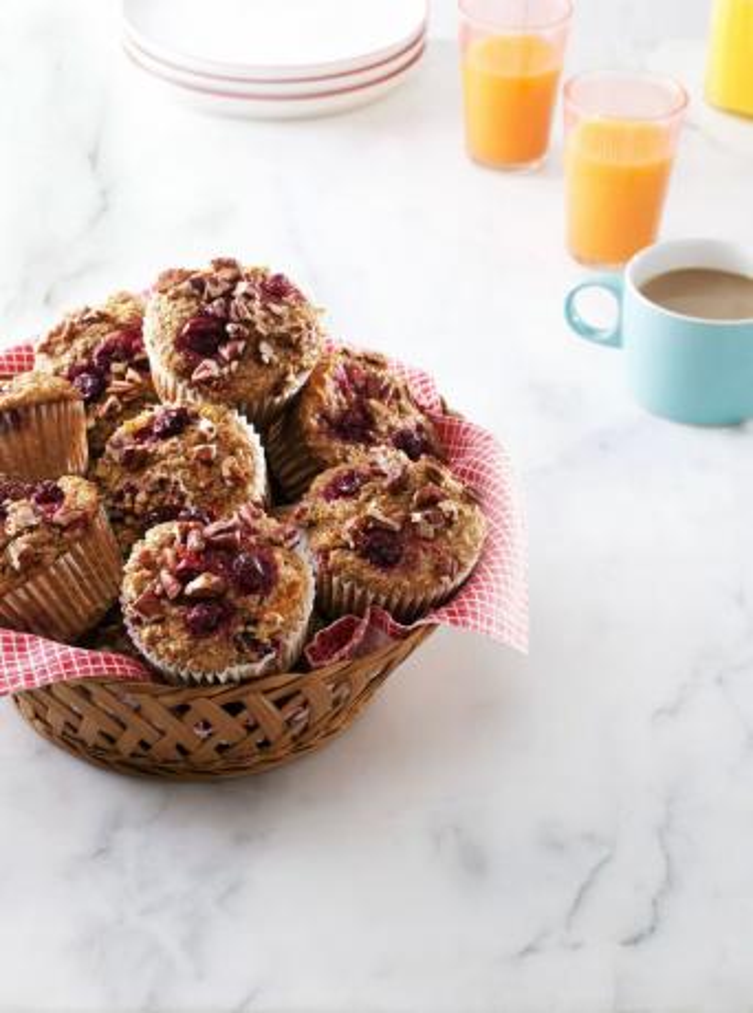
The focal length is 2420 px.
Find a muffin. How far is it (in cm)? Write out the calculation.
Location: (219, 597)
Edges: (124, 611), (313, 586)
Size in pixels = √((313 − 124)² + (611 − 586)²) = 191 px
Actual size ≈ 8.1 cm
Depth = focal length × actual size ÷ size in pixels = 2420 × 8.1 ÷ 191 = 102.6 cm
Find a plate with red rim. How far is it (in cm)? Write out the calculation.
Location: (271, 84)
Edges: (128, 56), (410, 64)
Size in pixels = √((410 − 128)² + (64 − 56)²) = 282 px
Actual size ≈ 18.3 cm
Depth = focal length × actual size ÷ size in pixels = 2420 × 18.3 ÷ 282 = 157.0 cm
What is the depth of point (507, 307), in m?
1.422
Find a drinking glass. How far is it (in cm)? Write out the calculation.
Location: (617, 161)
Edges: (604, 265), (630, 73)
Size in pixels = √((630 − 604)² + (265 − 73)²) = 194 px
Actual size ≈ 11.4 cm
Depth = focal length × actual size ÷ size in pixels = 2420 × 11.4 ÷ 194 = 142.2 cm
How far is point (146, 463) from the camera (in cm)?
110.1
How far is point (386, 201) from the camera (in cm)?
151.6
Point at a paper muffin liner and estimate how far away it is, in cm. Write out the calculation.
Location: (241, 670)
Edges: (159, 672), (309, 628)
Size in pixels = √((309 − 159)² + (672 − 628)²) = 156 px
Actual size ≈ 6.7 cm
Depth = focal length × actual size ÷ size in pixels = 2420 × 6.7 ÷ 156 = 103.9 cm
